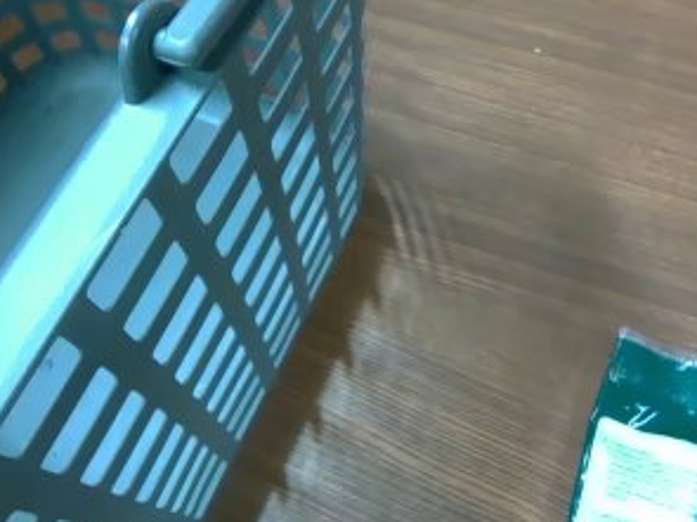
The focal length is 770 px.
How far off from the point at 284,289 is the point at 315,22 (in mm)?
129

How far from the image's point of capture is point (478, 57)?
0.478m

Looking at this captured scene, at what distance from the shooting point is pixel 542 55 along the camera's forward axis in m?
0.473

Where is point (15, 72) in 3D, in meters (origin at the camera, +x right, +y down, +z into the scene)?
(-0.203, -0.116, 0.471)

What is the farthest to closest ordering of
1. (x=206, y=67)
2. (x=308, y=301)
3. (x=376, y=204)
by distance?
(x=376, y=204) > (x=308, y=301) > (x=206, y=67)

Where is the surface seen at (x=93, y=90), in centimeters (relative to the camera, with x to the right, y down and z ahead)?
(-15.5, -10.4, 46.9)

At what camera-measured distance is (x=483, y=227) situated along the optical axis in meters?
0.428

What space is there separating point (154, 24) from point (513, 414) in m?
0.292

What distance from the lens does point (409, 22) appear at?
0.497 m

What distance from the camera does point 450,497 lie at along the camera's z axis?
1.215 feet

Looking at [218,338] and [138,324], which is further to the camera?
[218,338]

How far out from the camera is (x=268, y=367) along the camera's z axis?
357mm

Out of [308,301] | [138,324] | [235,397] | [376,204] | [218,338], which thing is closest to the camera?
[138,324]

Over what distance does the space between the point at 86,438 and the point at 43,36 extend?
345mm

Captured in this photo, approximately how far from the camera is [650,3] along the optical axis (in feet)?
1.572

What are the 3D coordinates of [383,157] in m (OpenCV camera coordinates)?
(0.021, -0.062, 0.456)

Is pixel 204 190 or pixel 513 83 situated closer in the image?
pixel 204 190

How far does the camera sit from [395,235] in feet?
1.420

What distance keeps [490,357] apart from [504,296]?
0.115ft

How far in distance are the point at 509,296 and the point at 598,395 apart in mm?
69

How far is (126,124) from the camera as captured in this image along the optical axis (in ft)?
0.484

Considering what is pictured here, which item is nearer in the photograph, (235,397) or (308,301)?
(235,397)
